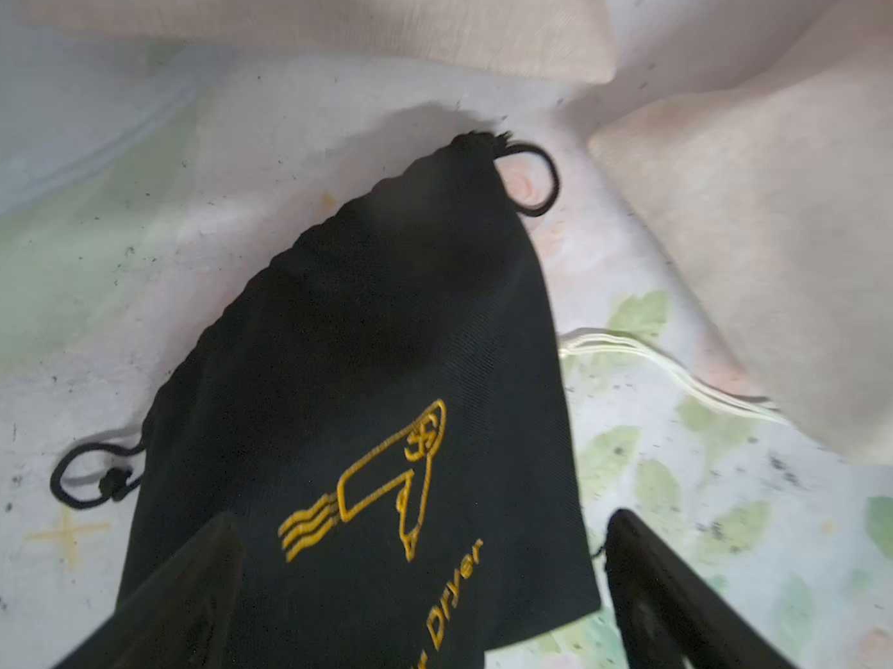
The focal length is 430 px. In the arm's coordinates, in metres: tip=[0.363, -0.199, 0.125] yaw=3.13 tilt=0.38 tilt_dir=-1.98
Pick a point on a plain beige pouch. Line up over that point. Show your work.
Plain beige pouch: at (829, 190)
Where the gripper would land: (404, 427)
Error right in the picture ~ 0.161 m
Error up in the picture ~ 0.079 m
Picture right, in the arm's axes = (cos(yaw), sin(yaw)) = (cos(3.13), sin(3.13)) = (-1.000, 0.012)
Picture up, in the arm's axes = (-sin(yaw), cos(yaw)) = (-0.012, -1.000)
Move = error right * picture right + error up * picture up = 0.161 * (-1.000, 0.012) + 0.079 * (-0.012, -1.000) = (-0.162, -0.077) m
Target = tip + move = (0.363, -0.199) + (-0.162, -0.077) = (0.201, -0.276) m
Length of the move = sqrt((-0.162)**2 + (-0.077)**2) = 0.179 m
Already lined up (within 0.02 m)? 0.179 >= 0.02, so no
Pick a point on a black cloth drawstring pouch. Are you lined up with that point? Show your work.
Black cloth drawstring pouch: at (436, 572)
Where the gripper would land: (404, 427)
Error right in the picture ~ 0.014 m
Error up in the picture ~ -0.061 m
Picture right, in the arm's axes = (cos(yaw), sin(yaw)) = (cos(3.13), sin(3.13)) = (-1.000, 0.012)
Picture up, in the arm's axes = (-sin(yaw), cos(yaw)) = (-0.012, -1.000)
Move = error right * picture right + error up * picture up = 0.014 * (-1.000, 0.012) + (-0.061) * (-0.012, -1.000) = (-0.013, 0.061) m
Target = tip + move = (0.363, -0.199) + (-0.013, 0.061) = (0.350, -0.138) m
Length of the move = sqrt((-0.013)**2 + 0.061**2) = 0.062 m
Lined up (within 0.02 m)? 0.062 >= 0.02, so no
